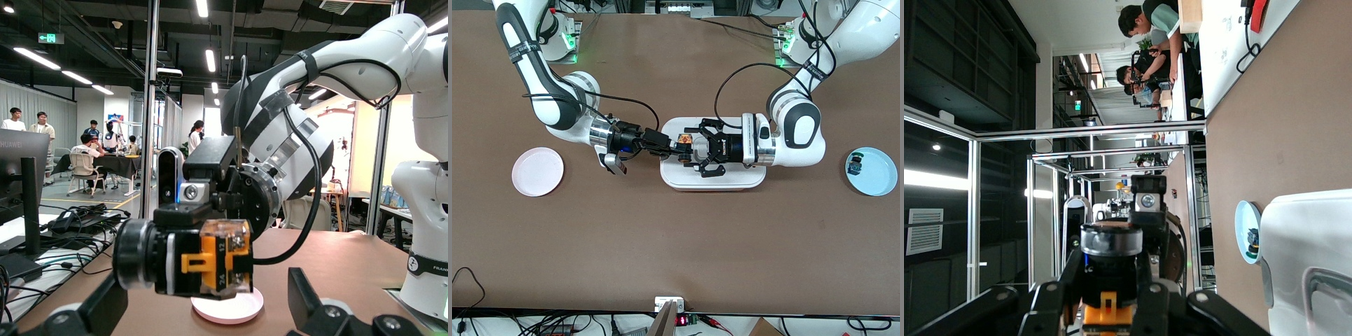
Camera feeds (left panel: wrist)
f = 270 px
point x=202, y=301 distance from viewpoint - 687 mm
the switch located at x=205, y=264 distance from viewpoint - 124 mm
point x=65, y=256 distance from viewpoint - 917 mm
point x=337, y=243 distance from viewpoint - 1263 mm
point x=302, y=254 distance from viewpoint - 1090 mm
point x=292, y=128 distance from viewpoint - 342 mm
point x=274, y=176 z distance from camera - 344 mm
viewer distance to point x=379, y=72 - 418 mm
